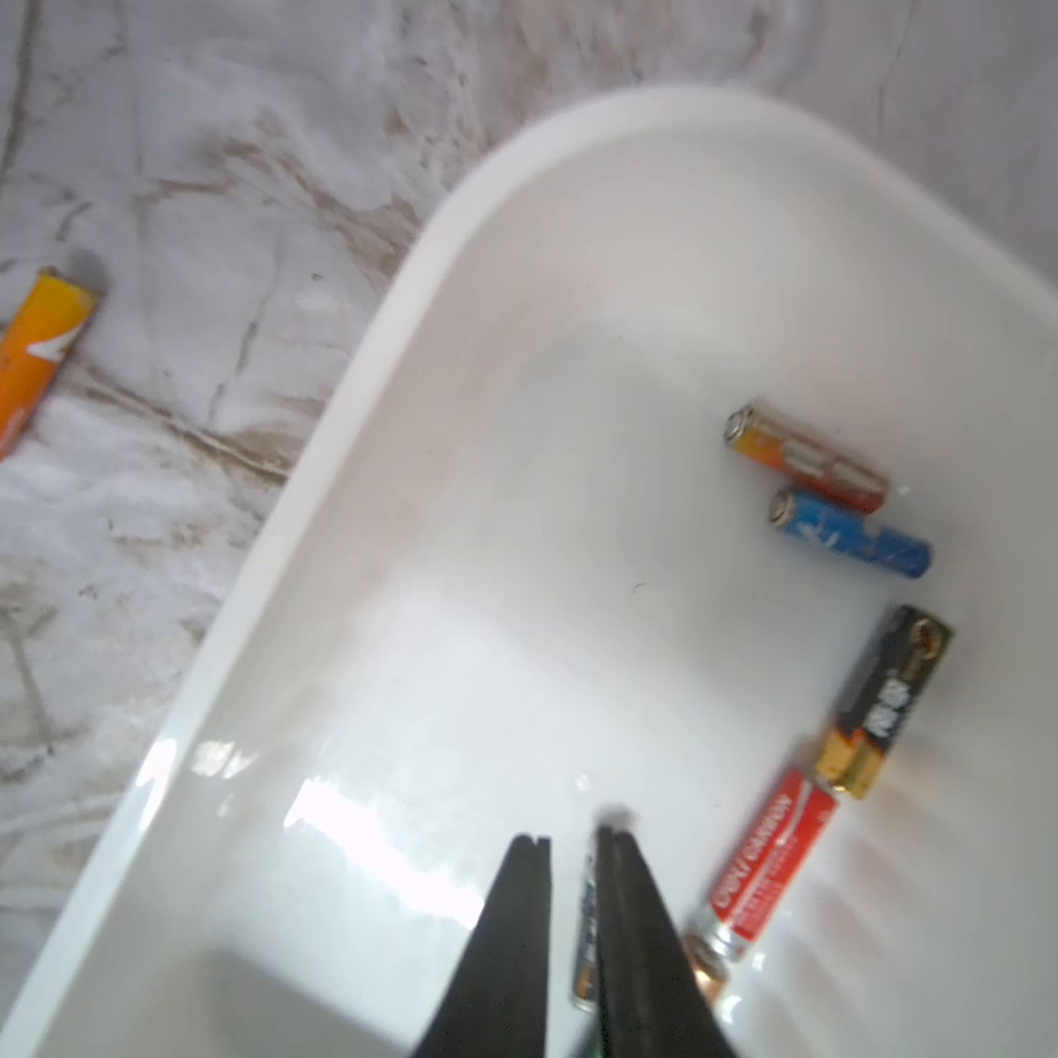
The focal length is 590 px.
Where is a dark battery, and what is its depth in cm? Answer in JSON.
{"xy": [913, 641], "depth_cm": 15.6}
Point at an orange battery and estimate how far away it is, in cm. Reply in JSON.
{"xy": [49, 321], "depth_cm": 12.8}
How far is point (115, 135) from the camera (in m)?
0.135
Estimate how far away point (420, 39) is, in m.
0.142
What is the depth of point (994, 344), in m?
0.110
